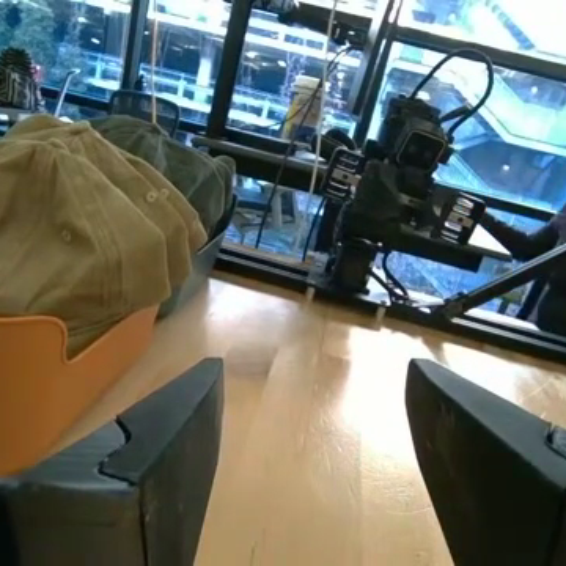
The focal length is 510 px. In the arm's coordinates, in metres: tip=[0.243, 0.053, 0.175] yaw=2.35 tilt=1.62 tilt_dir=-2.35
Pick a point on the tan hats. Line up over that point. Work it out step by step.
Tan hats: at (57, 220)
Spot straight below the gripper: below the image
Offset right in the image ≈ -0.134 m
Offset up in the image ≈ 0.211 m
Image right, in the arm's axes = (cos(yaw), sin(yaw)) = (cos(2.35), sin(2.35)) = (-0.703, 0.711)
Image up, in the arm's axes = (-sin(yaw), cos(yaw)) = (-0.711, -0.703)
Move = offset right · image right + offset up · image up = -0.134 · (-0.703, 0.711) + 0.211 · (-0.711, -0.703) = (-0.056, -0.244) m
New position = tip + move = (0.243, 0.053) + (-0.056, -0.244) = (0.187, -0.191) m
Length of the move = √((-0.056)² + (-0.244)²) = 0.250 m
Lined up before moving (within 0.02 m)? 0.250 ≥ 0.02, so no
